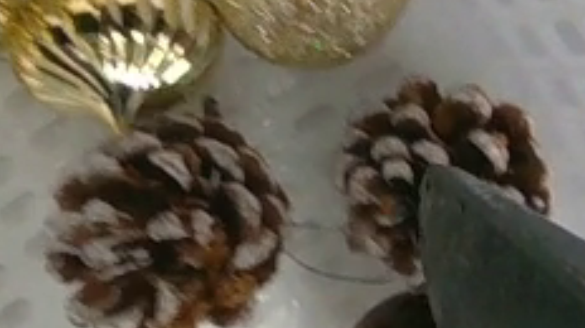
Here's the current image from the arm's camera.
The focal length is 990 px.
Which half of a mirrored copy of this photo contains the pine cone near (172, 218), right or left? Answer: Right
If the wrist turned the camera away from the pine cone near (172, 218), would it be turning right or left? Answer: Right
